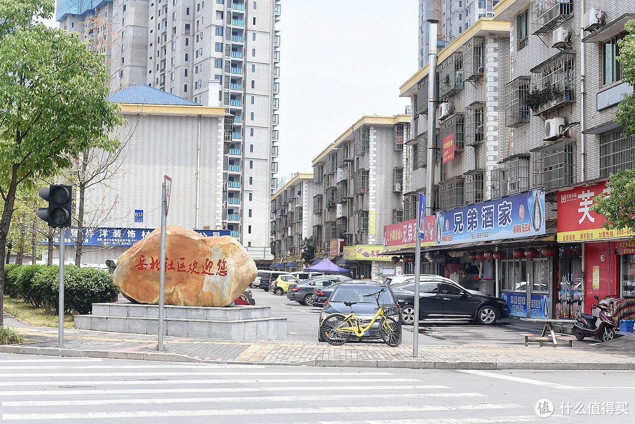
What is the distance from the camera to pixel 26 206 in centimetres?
3056

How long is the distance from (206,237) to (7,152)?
5.14 metres

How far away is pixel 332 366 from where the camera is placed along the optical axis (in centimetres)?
1248

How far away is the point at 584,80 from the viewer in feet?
76.3

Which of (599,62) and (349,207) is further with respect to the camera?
(349,207)

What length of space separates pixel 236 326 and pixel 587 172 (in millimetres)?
13952

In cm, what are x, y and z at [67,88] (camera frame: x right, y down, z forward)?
(-560, -277, 1472)

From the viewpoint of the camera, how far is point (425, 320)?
2572 cm

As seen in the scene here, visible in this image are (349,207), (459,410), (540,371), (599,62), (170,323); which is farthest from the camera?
(349,207)

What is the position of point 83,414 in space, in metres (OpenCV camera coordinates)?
(-2.53, 2.19, 7.10)

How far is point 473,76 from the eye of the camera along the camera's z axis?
3253 cm

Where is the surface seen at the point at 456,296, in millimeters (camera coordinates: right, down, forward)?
(5113, 3091, 24125)

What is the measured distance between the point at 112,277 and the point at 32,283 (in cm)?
466

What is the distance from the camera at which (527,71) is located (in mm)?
27953

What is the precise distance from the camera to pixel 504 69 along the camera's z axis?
3212 centimetres

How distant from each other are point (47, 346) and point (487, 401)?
9.10 meters

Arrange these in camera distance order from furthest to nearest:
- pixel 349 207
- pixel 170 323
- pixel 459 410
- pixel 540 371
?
pixel 349 207
pixel 170 323
pixel 540 371
pixel 459 410

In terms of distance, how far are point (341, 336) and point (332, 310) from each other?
0.65 meters

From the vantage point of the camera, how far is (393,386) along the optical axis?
32.4ft

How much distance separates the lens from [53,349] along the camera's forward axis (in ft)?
42.3

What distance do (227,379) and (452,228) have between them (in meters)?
22.8

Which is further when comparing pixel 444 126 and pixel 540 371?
pixel 444 126
